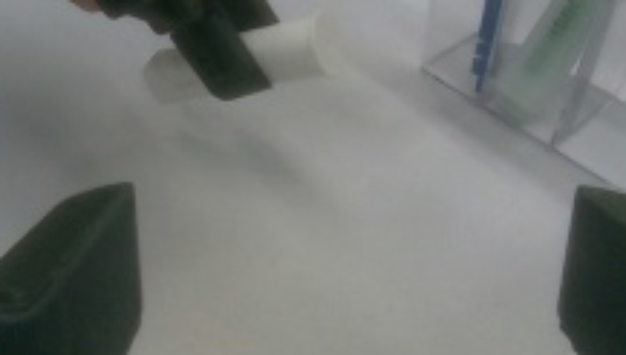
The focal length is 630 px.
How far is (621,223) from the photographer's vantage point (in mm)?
86

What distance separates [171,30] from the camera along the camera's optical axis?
22.7cm

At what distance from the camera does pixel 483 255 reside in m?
0.258

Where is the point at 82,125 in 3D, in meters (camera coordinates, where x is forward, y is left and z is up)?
(0.310, 0.115, 0.026)

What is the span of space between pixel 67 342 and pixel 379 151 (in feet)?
0.779

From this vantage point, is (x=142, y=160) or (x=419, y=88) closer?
(x=142, y=160)

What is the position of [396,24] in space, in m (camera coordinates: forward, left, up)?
(0.371, -0.049, 0.090)

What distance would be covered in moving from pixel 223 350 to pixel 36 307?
17.1cm

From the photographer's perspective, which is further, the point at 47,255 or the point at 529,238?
the point at 529,238

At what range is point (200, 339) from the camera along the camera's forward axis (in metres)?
0.231

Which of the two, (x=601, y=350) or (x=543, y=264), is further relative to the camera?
(x=543, y=264)

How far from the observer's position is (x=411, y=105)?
321 mm

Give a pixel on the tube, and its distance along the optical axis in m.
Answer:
(298,50), 0.239 m

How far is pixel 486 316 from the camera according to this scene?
0.782 ft

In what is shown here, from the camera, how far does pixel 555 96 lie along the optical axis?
28.1 centimetres

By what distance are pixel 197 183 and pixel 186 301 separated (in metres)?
0.062

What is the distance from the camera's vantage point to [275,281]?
0.814ft

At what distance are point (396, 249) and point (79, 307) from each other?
0.645ft
